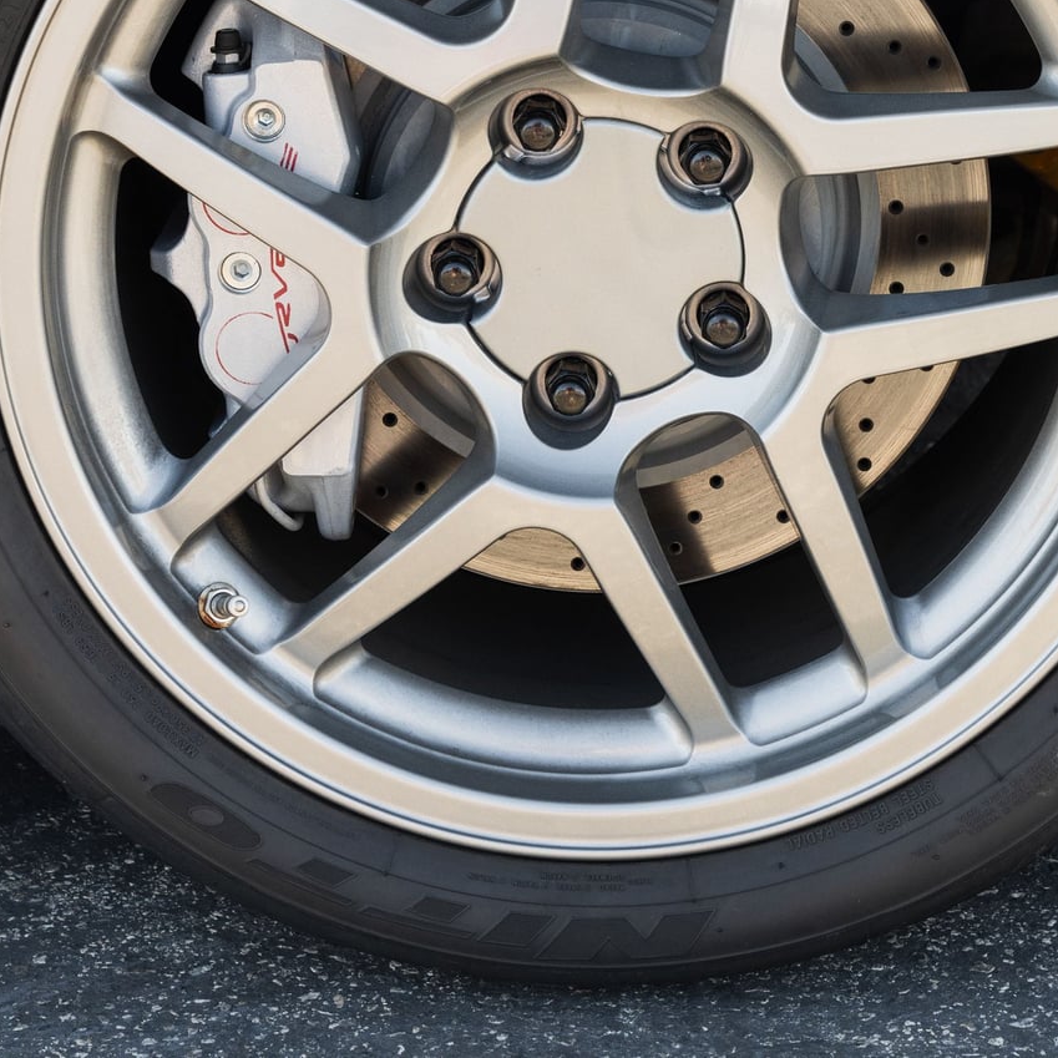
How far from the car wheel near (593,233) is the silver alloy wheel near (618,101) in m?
The straight-line distance between the silver alloy wheel near (618,101) and the car wheel near (593,233) is 0.06 meters.
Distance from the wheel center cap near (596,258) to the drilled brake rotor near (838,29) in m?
From the drilled brake rotor near (838,29) to the wheel center cap near (596,258) it is 0.18 meters.
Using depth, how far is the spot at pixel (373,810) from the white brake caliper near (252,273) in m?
In the real scene, the spot at pixel (373,810) and the white brake caliper near (252,273) are separated by 0.24 meters, point to point.
